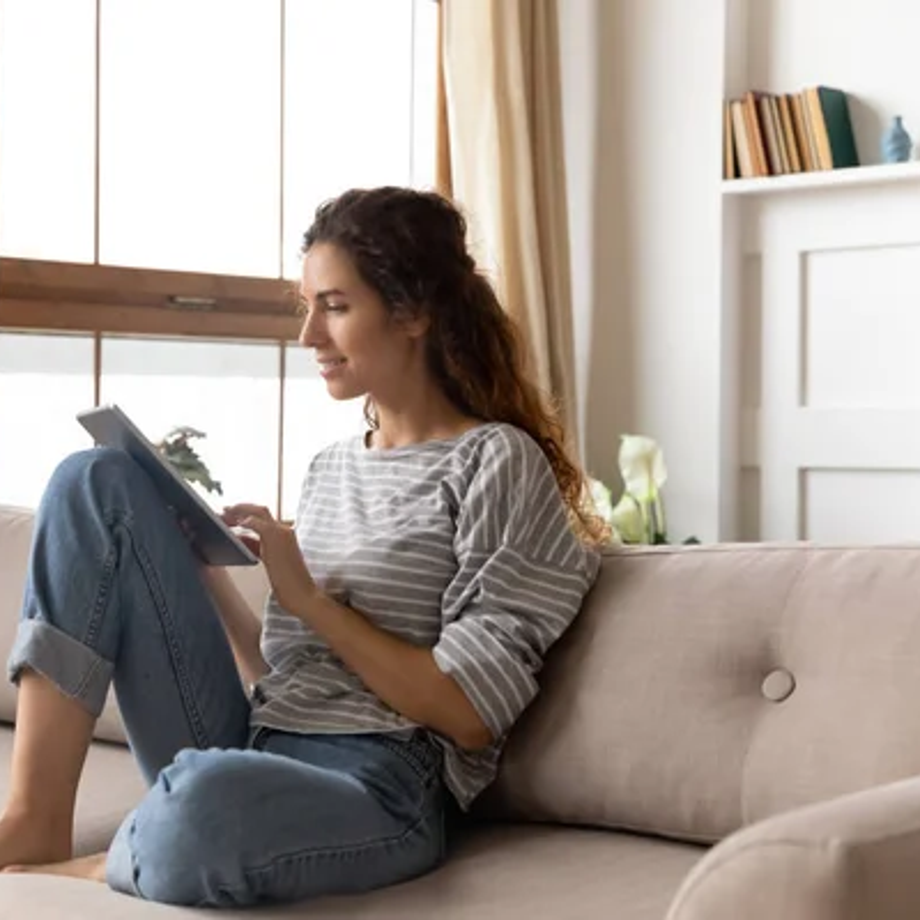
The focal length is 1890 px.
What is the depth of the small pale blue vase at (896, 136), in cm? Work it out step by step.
Opposite edges: (896, 114), (896, 163)
True size ≈ 10.7 cm
Size in pixels = 163 − 114 = 49 px
Depth = focal length × true size ÷ size in pixels = 1890 × 10.7 ÷ 49 = 412.7 cm
